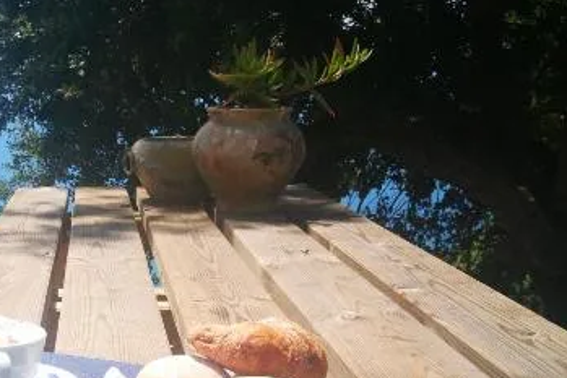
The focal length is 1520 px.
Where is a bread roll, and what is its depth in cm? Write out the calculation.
Location: (265, 351)
Opposite edges: (190, 335), (327, 362)
Apparent span = √((327 − 190)² + (362 − 335)²) = 140 px
Real span ≈ 12.2 cm
Distance = focal length × real span ÷ apparent span = 1520 × 12.2 ÷ 140 = 132.5 cm
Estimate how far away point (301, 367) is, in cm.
133.6
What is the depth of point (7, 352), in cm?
126.6
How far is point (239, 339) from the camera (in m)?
1.325
